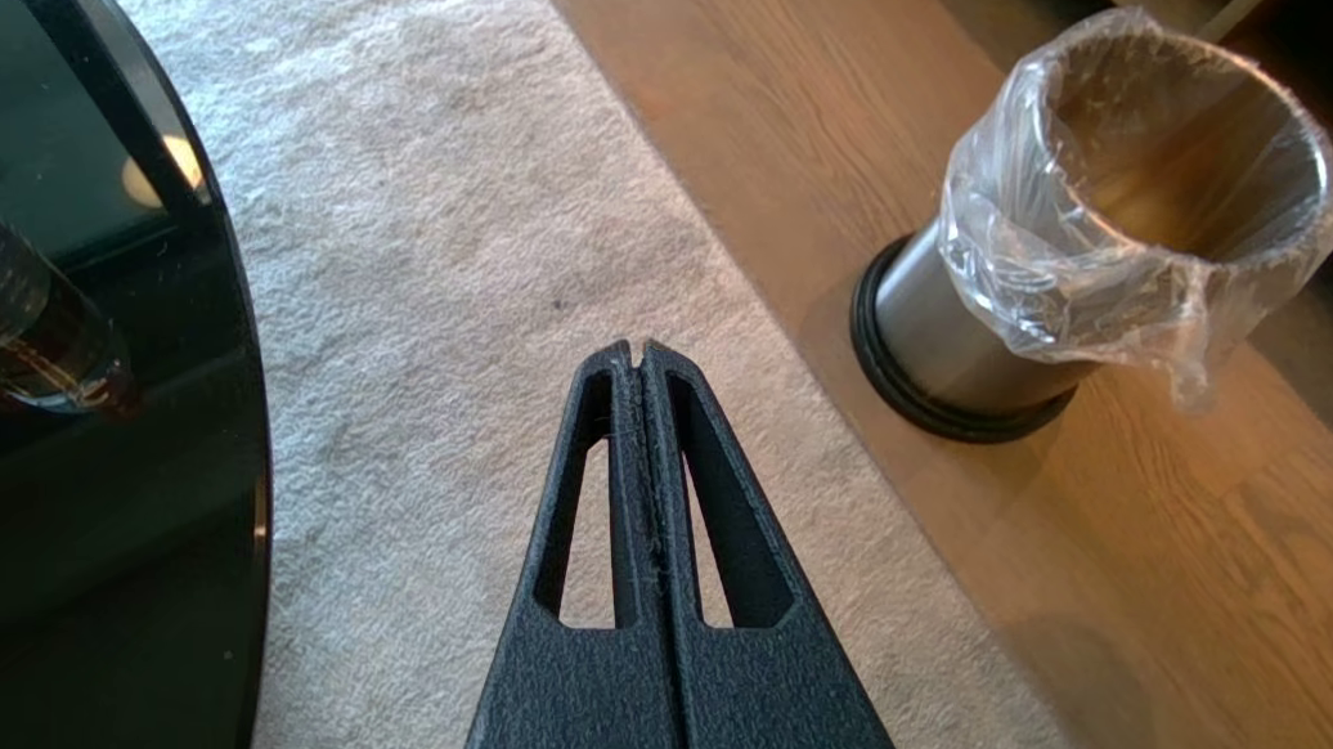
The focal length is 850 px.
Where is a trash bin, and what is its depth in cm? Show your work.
Position in the image: (1104, 288)
Edges: (956, 147), (1226, 351)
Size in the image = √((1226 - 956)² + (351 - 147)²) = 338 px
Physical size ≈ 22.0 cm
Depth = focal length · physical size / size in the image = 850 · 22.0 / 338 = 55.3 cm
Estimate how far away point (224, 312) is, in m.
0.34
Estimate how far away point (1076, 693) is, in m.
0.74
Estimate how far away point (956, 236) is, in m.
0.59
